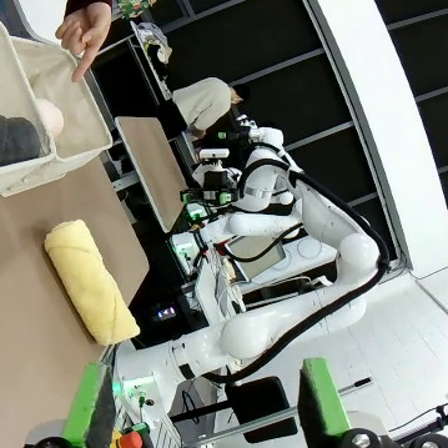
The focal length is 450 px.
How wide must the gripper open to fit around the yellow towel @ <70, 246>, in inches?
To grasp the yellow towel @ <70, 246>, the gripper must open about 2.9 inches.
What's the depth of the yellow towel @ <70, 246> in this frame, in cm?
The yellow towel @ <70, 246> is at a depth of 69.4 centimetres.
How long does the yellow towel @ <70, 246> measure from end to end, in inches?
End to end, the yellow towel @ <70, 246> spans about 8.4 inches.
